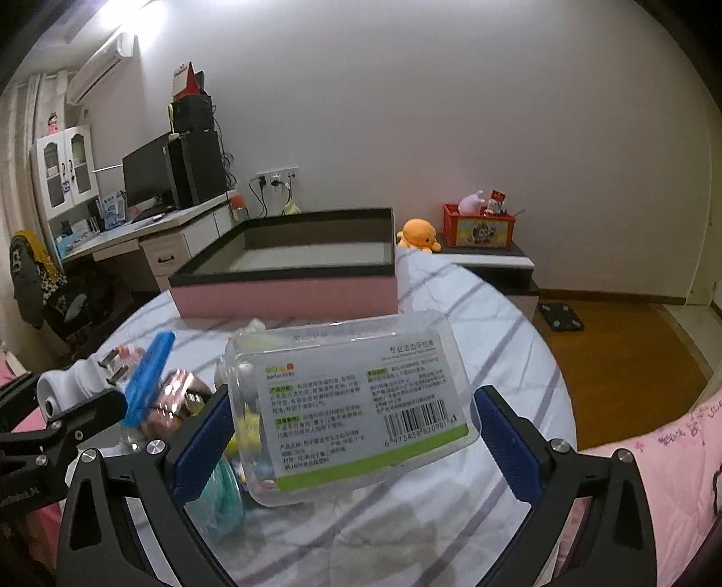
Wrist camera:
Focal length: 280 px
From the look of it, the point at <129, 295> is 187.6 cm from the camera.
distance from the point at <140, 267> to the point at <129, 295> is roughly 31.9 cm
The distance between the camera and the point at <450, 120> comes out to 103.6 cm.
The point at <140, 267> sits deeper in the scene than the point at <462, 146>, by 70.8 cm.
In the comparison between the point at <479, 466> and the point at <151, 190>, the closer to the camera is the point at <479, 466>.
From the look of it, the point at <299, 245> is 46.8 cm from the camera.
